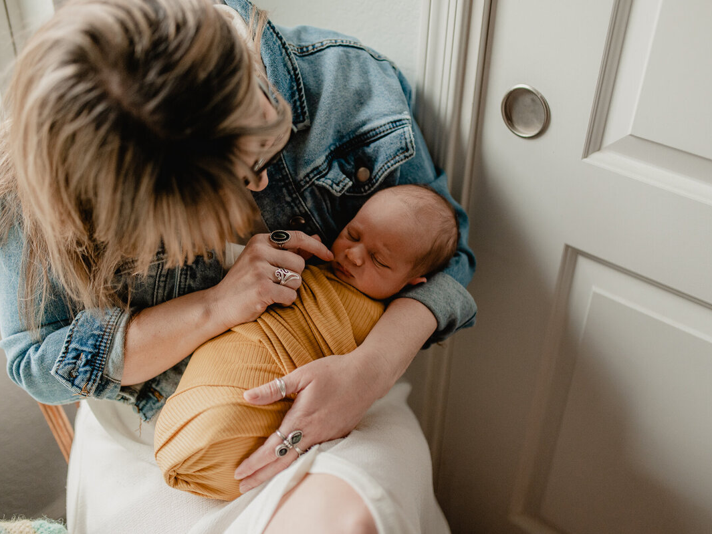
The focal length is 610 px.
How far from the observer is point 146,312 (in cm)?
82

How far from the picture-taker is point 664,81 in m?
0.72

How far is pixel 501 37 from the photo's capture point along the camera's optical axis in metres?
0.85

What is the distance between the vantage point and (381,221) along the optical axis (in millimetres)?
866

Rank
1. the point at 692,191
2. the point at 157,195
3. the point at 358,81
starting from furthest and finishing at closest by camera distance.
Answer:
the point at 358,81 → the point at 692,191 → the point at 157,195

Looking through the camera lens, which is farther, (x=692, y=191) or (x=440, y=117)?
(x=440, y=117)

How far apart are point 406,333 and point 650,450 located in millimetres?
449

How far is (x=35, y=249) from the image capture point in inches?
29.4

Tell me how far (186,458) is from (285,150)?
43 cm

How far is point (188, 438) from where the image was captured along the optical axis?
2.31ft

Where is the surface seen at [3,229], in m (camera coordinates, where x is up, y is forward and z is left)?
(0.05, 0.75, 0.43)

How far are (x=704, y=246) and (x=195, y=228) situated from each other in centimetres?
62

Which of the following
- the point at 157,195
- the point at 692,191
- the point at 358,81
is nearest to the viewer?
the point at 157,195

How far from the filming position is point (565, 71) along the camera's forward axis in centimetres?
79

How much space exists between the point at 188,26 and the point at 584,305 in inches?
27.4

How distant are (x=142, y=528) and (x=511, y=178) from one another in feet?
2.38

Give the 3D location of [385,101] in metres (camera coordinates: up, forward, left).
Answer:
(0.24, 0.88, -0.04)

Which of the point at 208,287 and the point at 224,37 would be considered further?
the point at 208,287

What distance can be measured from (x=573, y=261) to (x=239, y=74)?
588 millimetres

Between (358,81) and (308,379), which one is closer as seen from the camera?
(308,379)

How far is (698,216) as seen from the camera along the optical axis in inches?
29.6

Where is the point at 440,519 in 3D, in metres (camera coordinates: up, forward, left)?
(-0.41, 0.99, -0.14)

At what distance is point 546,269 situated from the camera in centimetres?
95
